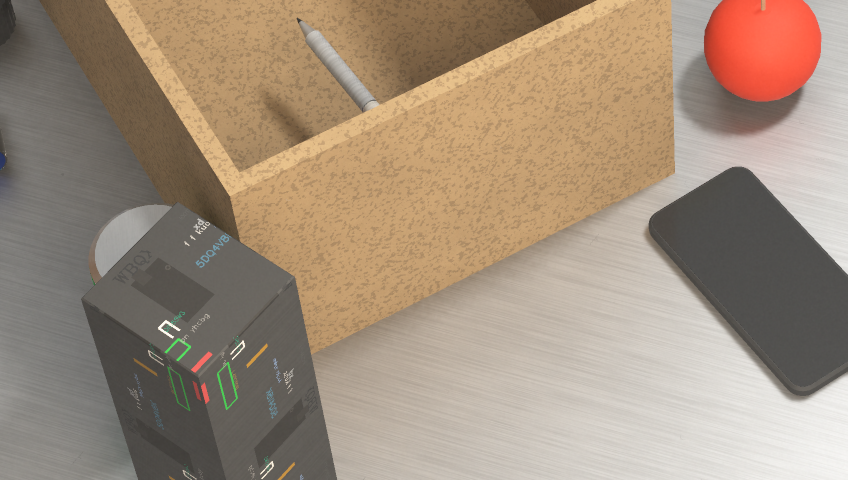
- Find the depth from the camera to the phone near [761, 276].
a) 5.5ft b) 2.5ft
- a) 5.5ft
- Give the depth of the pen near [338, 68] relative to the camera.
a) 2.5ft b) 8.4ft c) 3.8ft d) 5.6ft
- d) 5.6ft
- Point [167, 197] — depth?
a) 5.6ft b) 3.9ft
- a) 5.6ft
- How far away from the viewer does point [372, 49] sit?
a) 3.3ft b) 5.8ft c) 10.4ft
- b) 5.8ft
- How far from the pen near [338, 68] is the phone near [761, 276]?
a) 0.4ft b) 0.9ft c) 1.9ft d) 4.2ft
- b) 0.9ft
